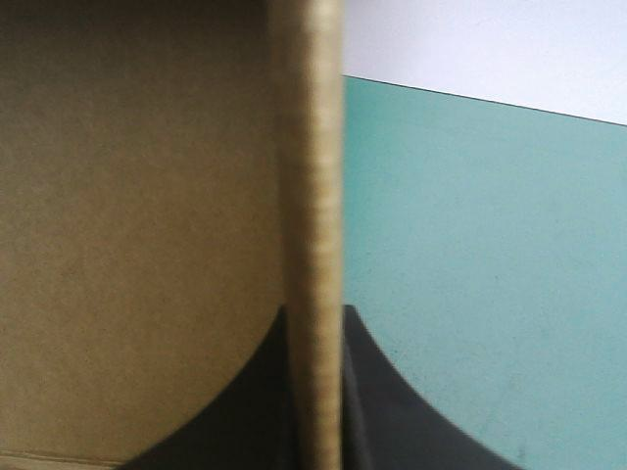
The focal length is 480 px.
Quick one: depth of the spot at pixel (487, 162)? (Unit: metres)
About 0.516 m.
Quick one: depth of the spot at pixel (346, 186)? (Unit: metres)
About 0.512 m.
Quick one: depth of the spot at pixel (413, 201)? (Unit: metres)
About 0.498 m.
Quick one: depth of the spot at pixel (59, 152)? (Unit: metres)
About 0.152 m.
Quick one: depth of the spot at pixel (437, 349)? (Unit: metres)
About 0.425 m.
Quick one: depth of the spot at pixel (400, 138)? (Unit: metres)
About 0.538 m.
